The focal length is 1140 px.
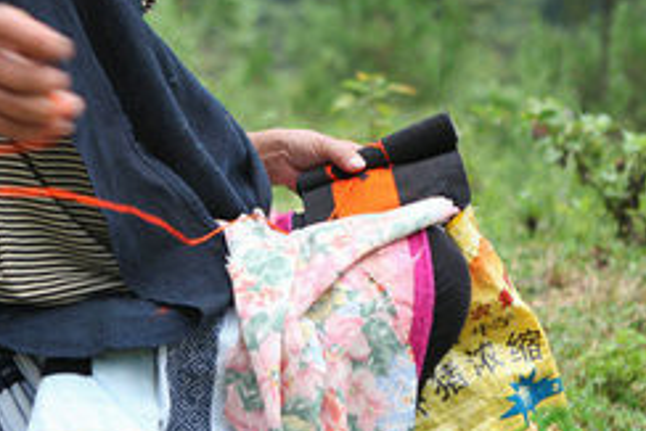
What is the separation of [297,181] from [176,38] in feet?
9.56

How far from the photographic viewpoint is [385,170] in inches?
74.4

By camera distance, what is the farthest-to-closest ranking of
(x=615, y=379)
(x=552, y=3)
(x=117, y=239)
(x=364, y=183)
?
(x=552, y=3), (x=615, y=379), (x=364, y=183), (x=117, y=239)

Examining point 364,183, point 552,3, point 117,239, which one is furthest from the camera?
point 552,3

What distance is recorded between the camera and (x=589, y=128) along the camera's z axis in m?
3.92

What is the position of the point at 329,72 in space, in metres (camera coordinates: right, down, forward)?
(0.08, -1.76, 13.93)

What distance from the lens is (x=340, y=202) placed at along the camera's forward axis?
74.2 inches

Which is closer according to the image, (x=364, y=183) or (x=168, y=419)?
(x=168, y=419)

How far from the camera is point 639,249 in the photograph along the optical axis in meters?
3.65

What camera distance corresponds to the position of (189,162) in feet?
5.21

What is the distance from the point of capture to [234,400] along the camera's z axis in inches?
60.0

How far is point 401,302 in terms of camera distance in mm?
1579

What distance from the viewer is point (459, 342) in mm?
1747

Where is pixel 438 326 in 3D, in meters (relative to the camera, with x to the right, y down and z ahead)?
(0.16, 0.15, 1.61)

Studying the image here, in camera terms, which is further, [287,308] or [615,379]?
[615,379]

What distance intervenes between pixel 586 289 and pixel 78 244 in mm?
2164

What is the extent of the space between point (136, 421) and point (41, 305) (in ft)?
0.65

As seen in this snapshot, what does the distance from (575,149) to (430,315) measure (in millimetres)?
2457

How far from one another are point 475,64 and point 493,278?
12.5 meters

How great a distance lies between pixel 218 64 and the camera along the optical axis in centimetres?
885

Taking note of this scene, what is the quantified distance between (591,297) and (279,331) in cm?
197

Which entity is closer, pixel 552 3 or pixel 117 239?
pixel 117 239

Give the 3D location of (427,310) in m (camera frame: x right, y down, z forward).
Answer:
(0.14, 0.13, 1.59)
